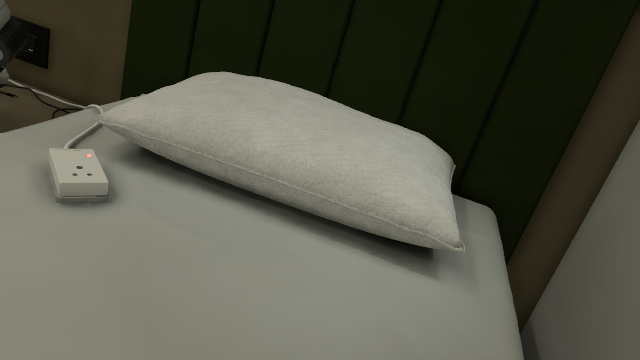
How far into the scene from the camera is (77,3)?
1.27 m

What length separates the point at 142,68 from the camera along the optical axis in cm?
125.4

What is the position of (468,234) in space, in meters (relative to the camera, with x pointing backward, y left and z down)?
(-0.946, -0.287, 0.105)

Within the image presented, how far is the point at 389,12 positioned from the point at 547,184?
518 mm

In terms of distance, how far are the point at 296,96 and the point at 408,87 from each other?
0.971 feet

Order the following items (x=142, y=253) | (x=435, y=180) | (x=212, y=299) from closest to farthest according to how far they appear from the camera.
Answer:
(x=212, y=299)
(x=142, y=253)
(x=435, y=180)

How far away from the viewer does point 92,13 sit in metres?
1.27

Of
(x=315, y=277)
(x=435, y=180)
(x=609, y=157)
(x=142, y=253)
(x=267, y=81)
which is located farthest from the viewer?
(x=609, y=157)

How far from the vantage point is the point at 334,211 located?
0.77 m

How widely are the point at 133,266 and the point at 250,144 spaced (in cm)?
27.0

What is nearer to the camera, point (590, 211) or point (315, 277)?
point (315, 277)

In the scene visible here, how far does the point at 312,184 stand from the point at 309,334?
26.0 cm

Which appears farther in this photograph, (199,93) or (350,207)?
(199,93)

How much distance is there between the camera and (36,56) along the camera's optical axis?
1.35 metres

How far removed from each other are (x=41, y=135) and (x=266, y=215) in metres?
0.41

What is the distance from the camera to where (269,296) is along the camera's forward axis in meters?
0.61

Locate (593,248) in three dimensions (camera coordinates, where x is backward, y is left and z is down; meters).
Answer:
(-1.022, -0.570, 0.143)

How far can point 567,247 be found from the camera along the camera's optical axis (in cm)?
115.2

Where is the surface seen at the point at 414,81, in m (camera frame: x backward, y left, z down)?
(-1.100, -0.212, -0.221)

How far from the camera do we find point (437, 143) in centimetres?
112.3

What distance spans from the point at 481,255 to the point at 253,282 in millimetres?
454

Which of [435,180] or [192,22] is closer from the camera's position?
[435,180]

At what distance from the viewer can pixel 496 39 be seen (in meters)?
1.02
